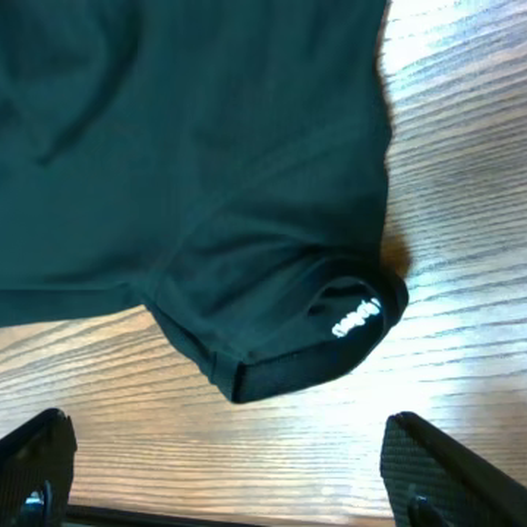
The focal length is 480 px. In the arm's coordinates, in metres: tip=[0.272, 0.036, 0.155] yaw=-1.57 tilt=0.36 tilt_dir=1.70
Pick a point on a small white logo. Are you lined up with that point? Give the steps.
Small white logo: pixel (369, 308)
Where the gripper would land: (345, 191)
Offset right in the picture ≈ 0.020 m
Offset up in the picture ≈ -0.052 m
Picture right, in the arm's axes = (cos(yaw), sin(yaw)) = (cos(-1.57), sin(-1.57)) = (0.001, -1.000)
Picture up, in the arm's axes = (-sin(yaw), cos(yaw)) = (1.000, 0.001)
Move = offset right × picture right + offset up × picture up = 0.020 × (0.001, -1.000) + (-0.052) × (1.000, 0.001) = (-0.052, -0.020) m
Target = tip + move = (0.272, 0.036) + (-0.052, -0.020) = (0.220, 0.016) m
Distance to move = √((-0.052)² + (-0.020)²) = 0.056 m
Lined up (within 0.02 m)? 0.056 ≥ 0.02, so no
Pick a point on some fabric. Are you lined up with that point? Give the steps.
Fabric: pixel (50, 160)
Where the gripper would land: (345, 191)
Offset right in the picture ≈ -0.176 m
Offset up in the picture ≈ -0.002 m
Picture right, in the arm's axes = (cos(yaw), sin(yaw)) = (cos(-1.57), sin(-1.57)) = (0.001, -1.000)
Picture up, in the arm's axes = (-sin(yaw), cos(yaw)) = (1.000, 0.001)
Move = offset right × picture right + offset up × picture up = -0.176 × (0.001, -1.000) + (-0.002) × (1.000, 0.001) = (-0.002, 0.176) m
Target = tip + move = (0.272, 0.036) + (-0.002, 0.176) = (0.270, 0.212) m
Distance to move = √((-0.002)² + 0.176²) = 0.176 m
Lined up (within 0.02 m)? 0.176 ≥ 0.02, so no
